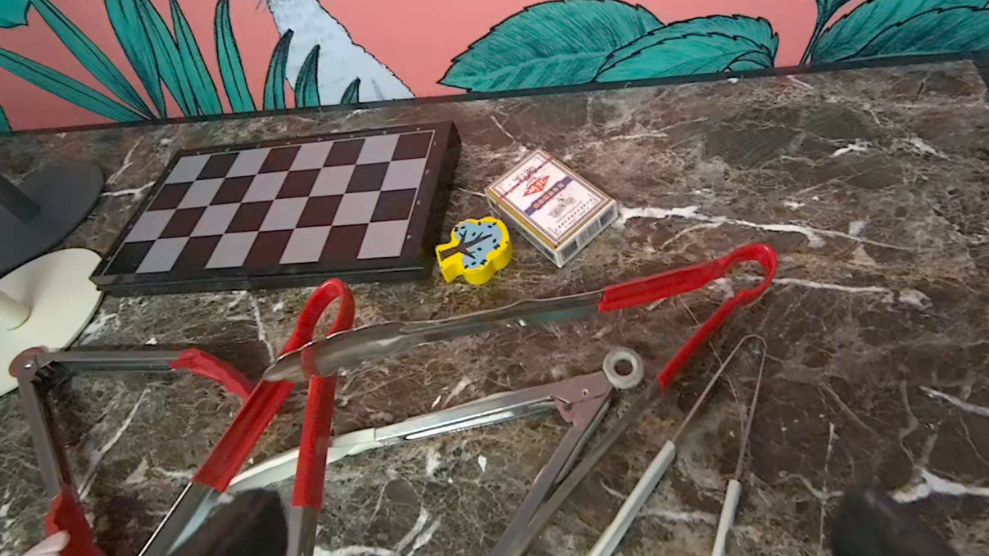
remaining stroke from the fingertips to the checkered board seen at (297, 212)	13.0 in
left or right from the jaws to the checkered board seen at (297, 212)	left
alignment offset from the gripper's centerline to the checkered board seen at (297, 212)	left: 8.2 in, down: 4.7 in
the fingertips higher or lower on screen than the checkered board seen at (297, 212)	lower
